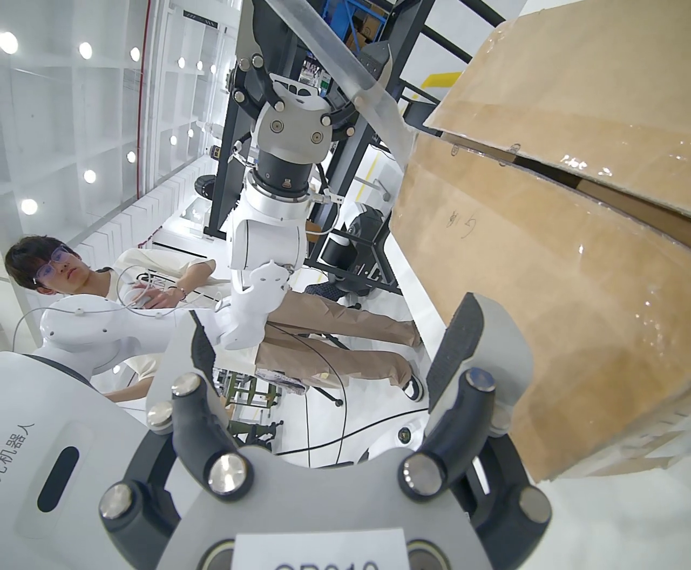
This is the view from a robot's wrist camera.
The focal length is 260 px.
* **the spot at (483, 426) vs the cardboard wall @ (540, 243) farther:** cardboard wall @ (540, 243)
* **line length the spot at (160, 389) to the cardboard wall @ (540, 243) (centimetres):** 19.8
* **the spot at (53, 370) to the spot at (360, 368) dist (centimetres):** 95.0
* **farther one between the spot at (407, 334) and the spot at (317, 328):** spot at (407, 334)
* **the spot at (53, 370) depth from viewpoint (centimetres):** 32.3
* **farther of the spot at (360, 368) and the spot at (438, 258):** spot at (360, 368)
